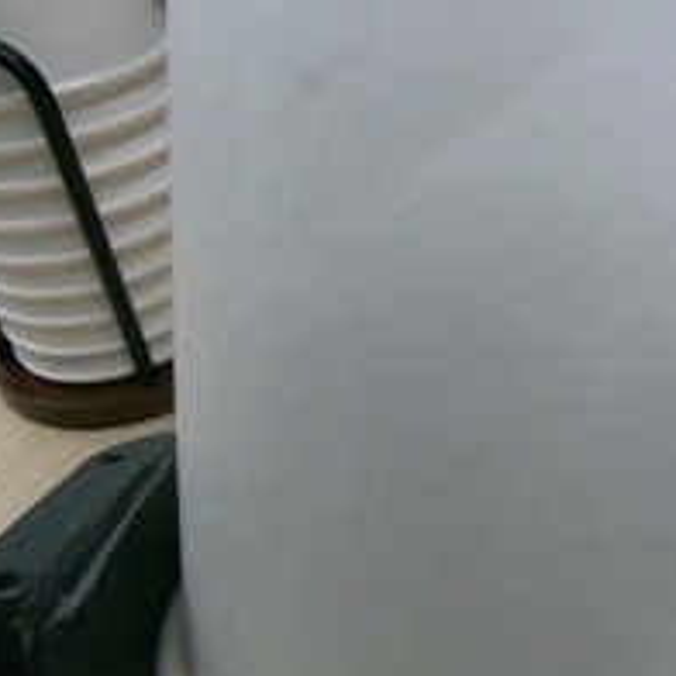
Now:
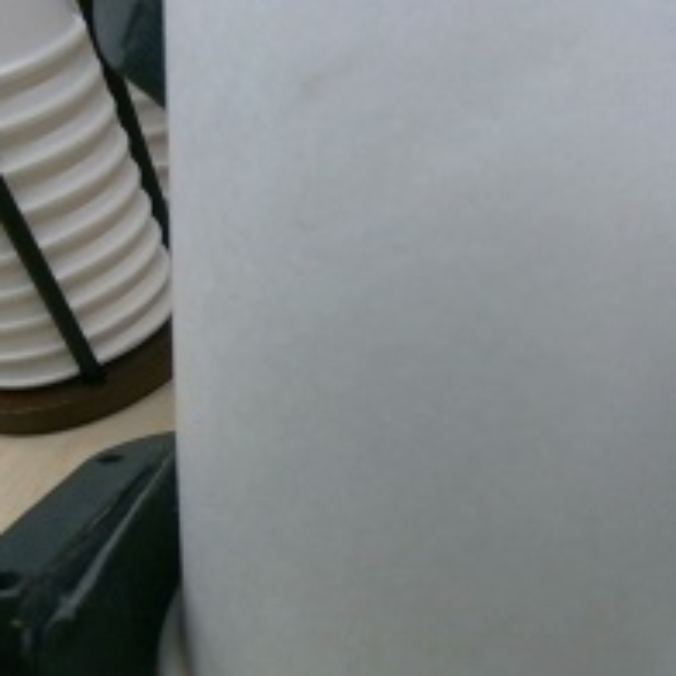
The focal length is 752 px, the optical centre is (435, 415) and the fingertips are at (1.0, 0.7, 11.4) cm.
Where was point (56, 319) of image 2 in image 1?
[119, 317]
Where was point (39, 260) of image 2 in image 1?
[110, 260]
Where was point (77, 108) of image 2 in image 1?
[162, 116]
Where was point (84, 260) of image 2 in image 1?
[152, 263]
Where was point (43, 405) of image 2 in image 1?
[96, 400]
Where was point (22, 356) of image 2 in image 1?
[81, 352]
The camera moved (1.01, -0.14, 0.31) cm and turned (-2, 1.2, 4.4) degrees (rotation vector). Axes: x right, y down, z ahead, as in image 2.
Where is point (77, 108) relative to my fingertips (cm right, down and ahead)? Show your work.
Match in image 1: (162, 116)
Lens distortion: small
Corrected for the turn = (162, 116) rotated by (2, -1.2, -4.4) degrees = (116, 106)
Parallax in x = 116 − 77 = 39 px
Pixels from centre = 116 − 435 = -319 px
Depth = (focal length × move right − pixels from centre × move ahead) / parallax = (752 × 1.01 − (-319) × 0.31) / 39 = (759.52 − (-98.89)) / 39 = 858.41 / 39 = 22.0 cm
Right of the camera ≈ -10.6 cm
Down from the camera ≈ -9.1 cm
Offset = (right, down, depth) − fingertips = (-10.6, -9.1, 22.0) − (1.0, 0.7, 11.4) = (-11.6, -9.8, 10.6) cm
If I closed now, would that point be between the fingertips? no
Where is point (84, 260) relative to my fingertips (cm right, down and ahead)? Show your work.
Match in image 1: (152, 263)
Lens distortion: small
Corrected for the turn = (152, 263) rotated by (2, -1.2, -4.4) degrees = (120, 257)
Parallax in x = 120 − 84 = 36 px
Pixels from centre = 120 − 435 = -315 px
Depth = (focal length × move right − pixels from centre × move ahead) / parallax = (752 × 1.01 − (-315) × 0.31) / 36 = (759.52 − (-97.65)) / 36 = 857.17 / 36 = 23.8 cm
Right of the camera = (x − centre x) × depth / focal length = (84 − 435) × 23.8 / 752 = -11.1 cm
Down from the camera = (y − centre y) × depth / focal length = (260 − 415) × 23.8 / 752 = -4.9 cm
Offset = (right, down, depth) − fingertips = (-11.1, -4.9, 23.8) − (1.0, 0.7, 11.4) = (-12.1, -5.6, 12.4) cm
If I closed now, would that point be between the fingertips? no
